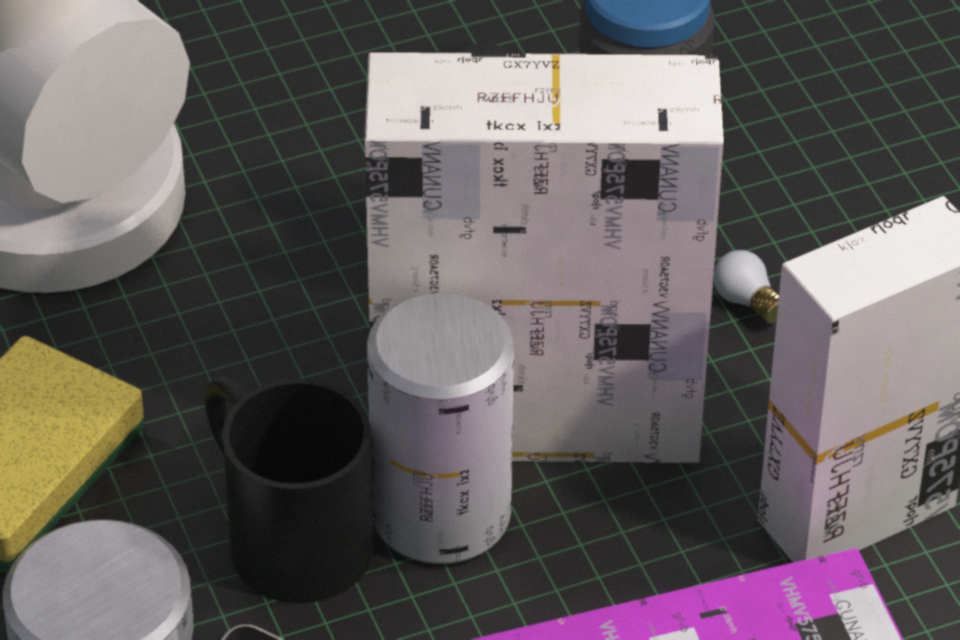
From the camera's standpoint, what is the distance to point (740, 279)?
1755 millimetres

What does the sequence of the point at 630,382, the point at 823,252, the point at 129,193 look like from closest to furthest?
1. the point at 823,252
2. the point at 630,382
3. the point at 129,193

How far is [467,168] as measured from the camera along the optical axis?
1559 mm

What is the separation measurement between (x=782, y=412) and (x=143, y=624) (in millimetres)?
305

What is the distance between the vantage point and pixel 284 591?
1.633 m

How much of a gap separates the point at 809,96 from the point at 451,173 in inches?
14.78

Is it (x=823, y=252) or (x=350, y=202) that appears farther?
(x=350, y=202)

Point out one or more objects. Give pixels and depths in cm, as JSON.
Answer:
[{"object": "can", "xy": [441, 426], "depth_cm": 158.1}, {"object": "sponge", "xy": [55, 437], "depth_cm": 167.3}]

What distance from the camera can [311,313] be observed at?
5.799 feet

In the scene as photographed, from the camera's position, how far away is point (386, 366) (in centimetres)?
157.6

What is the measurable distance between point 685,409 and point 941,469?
0.124 m

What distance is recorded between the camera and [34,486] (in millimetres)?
1652

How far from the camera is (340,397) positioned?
5.319ft

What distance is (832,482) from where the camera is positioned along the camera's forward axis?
161.1 cm

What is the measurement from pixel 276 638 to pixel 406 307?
163 mm

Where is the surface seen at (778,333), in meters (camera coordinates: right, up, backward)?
(0.134, -0.006, -1.579)

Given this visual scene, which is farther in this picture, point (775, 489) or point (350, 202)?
point (350, 202)

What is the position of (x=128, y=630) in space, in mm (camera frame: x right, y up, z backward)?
(-158, -139, -1582)
